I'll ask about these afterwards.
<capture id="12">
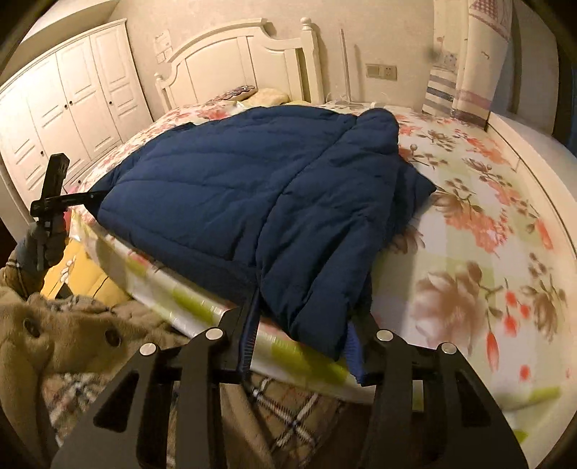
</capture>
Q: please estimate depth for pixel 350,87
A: 40.4 in
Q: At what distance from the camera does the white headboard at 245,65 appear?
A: 43.6 in
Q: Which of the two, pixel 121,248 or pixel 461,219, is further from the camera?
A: pixel 121,248
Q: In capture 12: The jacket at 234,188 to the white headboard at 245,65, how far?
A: 57.5 in
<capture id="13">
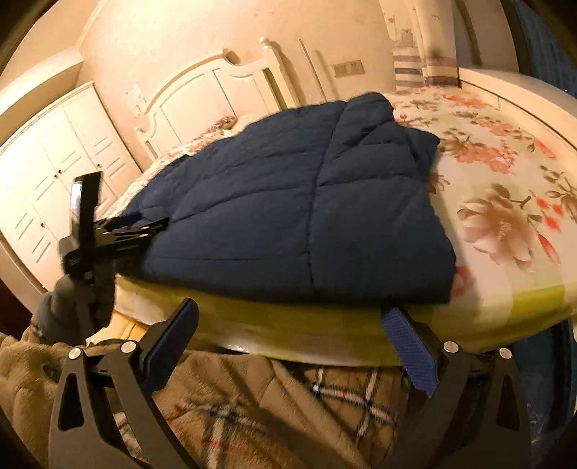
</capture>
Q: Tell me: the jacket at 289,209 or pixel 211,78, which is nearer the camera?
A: the jacket at 289,209
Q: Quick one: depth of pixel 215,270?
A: 5.9 in
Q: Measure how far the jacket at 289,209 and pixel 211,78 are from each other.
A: 60.2 in
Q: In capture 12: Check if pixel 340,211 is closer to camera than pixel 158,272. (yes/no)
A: yes
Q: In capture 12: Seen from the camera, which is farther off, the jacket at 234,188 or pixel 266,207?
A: the jacket at 234,188
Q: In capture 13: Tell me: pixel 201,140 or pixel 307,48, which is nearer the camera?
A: pixel 201,140
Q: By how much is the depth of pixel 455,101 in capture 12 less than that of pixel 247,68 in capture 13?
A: 25.8 in
